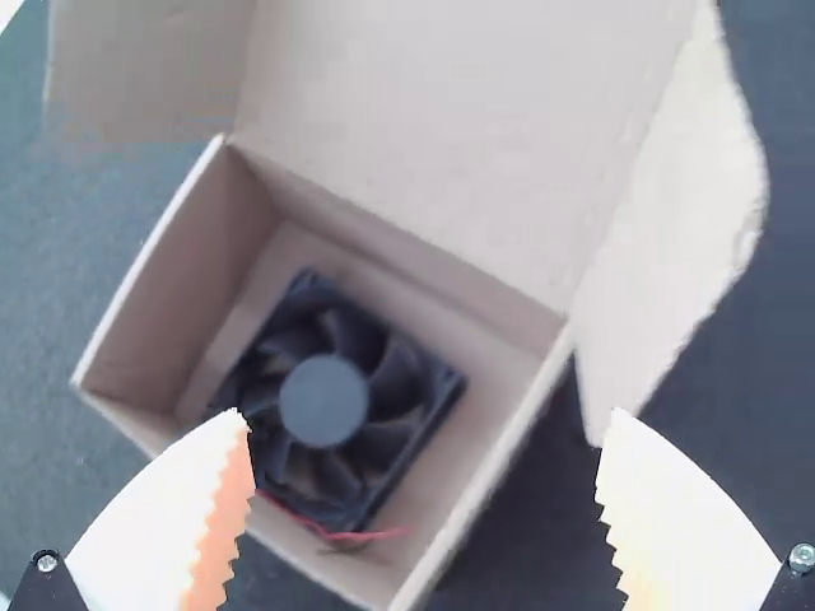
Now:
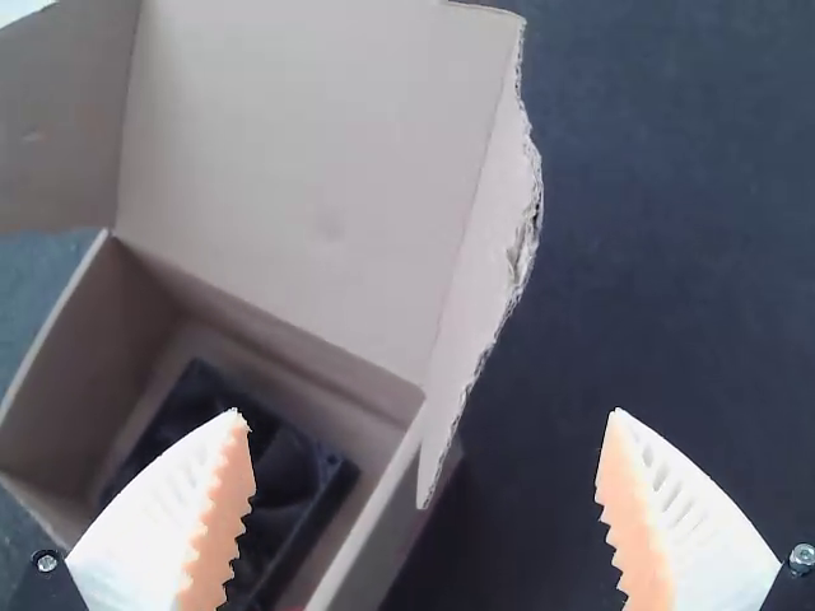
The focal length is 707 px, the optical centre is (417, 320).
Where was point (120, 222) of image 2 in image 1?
[238, 126]
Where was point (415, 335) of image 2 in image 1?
[561, 263]
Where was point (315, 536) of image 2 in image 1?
[424, 448]
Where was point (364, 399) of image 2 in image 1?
[481, 313]
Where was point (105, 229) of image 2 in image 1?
[220, 135]
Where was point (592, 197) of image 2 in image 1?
hidden
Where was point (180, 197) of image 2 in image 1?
[312, 110]
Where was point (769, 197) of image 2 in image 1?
out of view
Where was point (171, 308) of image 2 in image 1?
[274, 213]
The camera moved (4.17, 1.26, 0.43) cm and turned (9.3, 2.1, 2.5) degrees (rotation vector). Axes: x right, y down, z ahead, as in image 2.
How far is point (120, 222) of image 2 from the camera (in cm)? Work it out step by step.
In image 1: (238, 126)
Lens distortion: too large to triangulate
Depth ≈ 28.3 cm
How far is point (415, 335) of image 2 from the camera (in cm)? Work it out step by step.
In image 1: (561, 263)
Lens distortion: small
Without the rotation = (561, 263) rotated by (-9.3, -2.1, -2.5) degrees = (534, 372)
Disparity in x = 534 − 415 = 119 px
Pixels from centre = 534 − 417 = 117 px
Depth = (focal length × move right − pixels from centre × move ahead) ÷ disparity = (707 × 4.17 − 117 × 0.43) ÷ 119 = (2948.19 − 50.31) ÷ 119 = 2897.88 ÷ 119 = 24.4 cm
